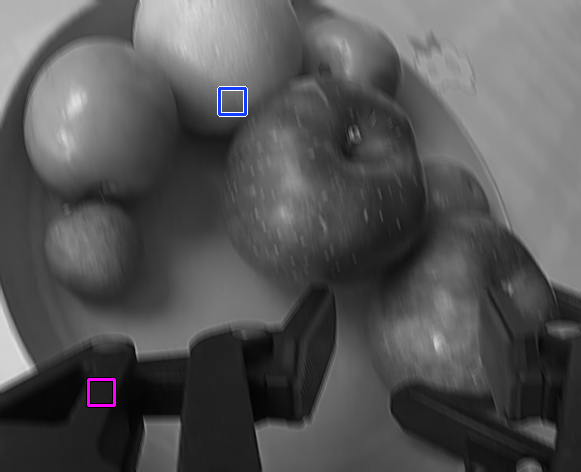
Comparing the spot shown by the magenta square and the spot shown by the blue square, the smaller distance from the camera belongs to the spot shown by the magenta square.
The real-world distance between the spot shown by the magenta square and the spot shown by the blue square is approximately 11.8 cm.
